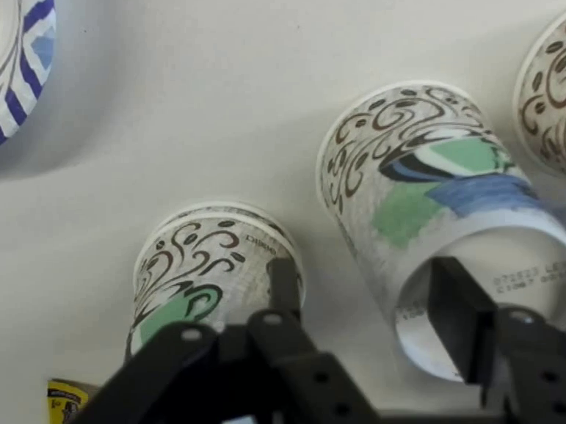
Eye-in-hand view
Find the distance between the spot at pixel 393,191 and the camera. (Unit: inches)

~7.0 in.

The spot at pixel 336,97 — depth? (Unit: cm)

~24.9 cm.

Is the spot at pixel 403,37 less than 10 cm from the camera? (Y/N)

N.

